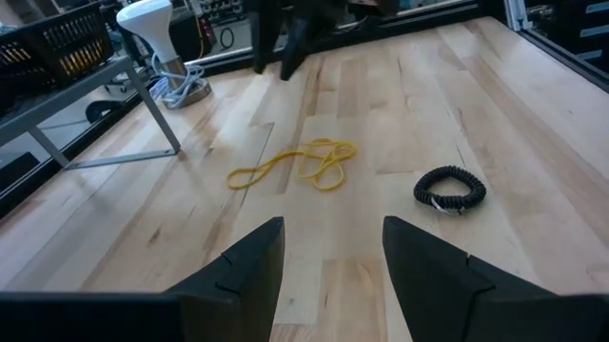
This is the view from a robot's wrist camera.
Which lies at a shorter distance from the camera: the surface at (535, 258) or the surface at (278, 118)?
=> The surface at (535, 258).
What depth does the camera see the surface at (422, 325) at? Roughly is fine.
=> Around 3 inches.
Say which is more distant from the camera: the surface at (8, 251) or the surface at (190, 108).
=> The surface at (190, 108).
